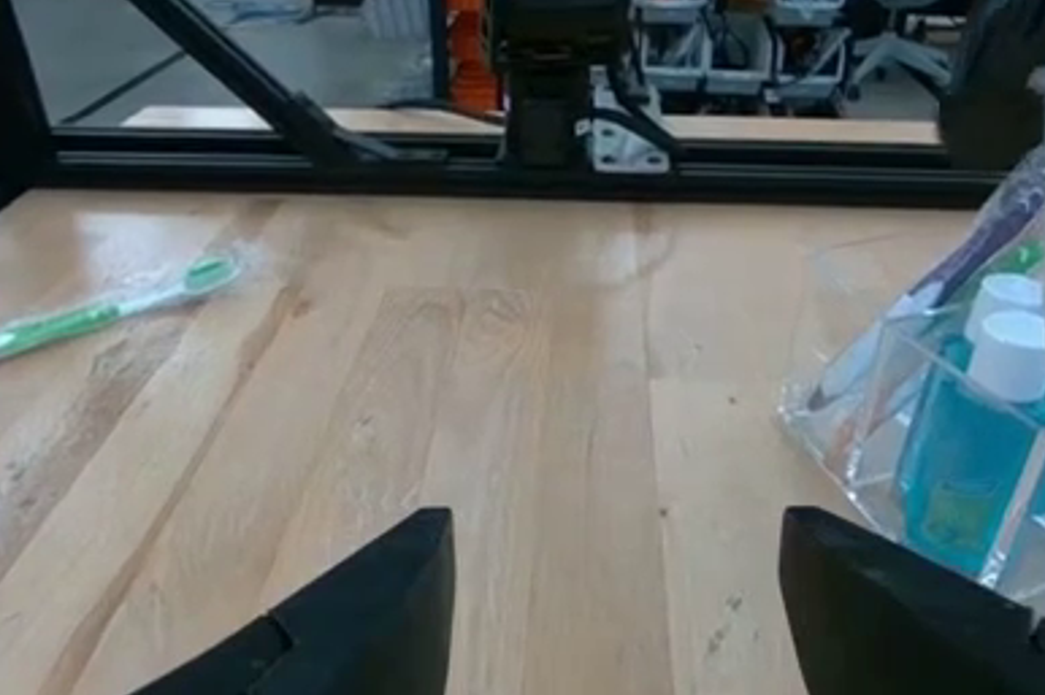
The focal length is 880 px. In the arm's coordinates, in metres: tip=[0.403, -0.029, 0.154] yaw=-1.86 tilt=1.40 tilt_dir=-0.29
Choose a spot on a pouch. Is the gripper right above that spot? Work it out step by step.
Pouch: pixel (1016, 450)
Spot straight below the gripper: below the image
Offset right in the image ≈ 0.141 m
Offset up in the image ≈ 0.139 m
Image right, in the arm's axes = (cos(yaw), sin(yaw)) = (cos(-1.86), sin(-1.86)) = (-0.285, -0.958)
Image up, in the arm's axes = (-sin(yaw), cos(yaw)) = (0.958, -0.285)
Move = offset right * image right + offset up * image up = 0.141 * (-0.285, -0.958) + 0.139 * (0.958, -0.285) = (0.093, -0.175) m
New position = tip + move = (0.403, -0.029) + (0.093, -0.175) = (0.496, -0.204) m
Distance to move = sqrt(0.093^2 + (-0.175)^2) = 0.198 m
Lined up (within 0.02 m)? 0.198 >= 0.02, so no
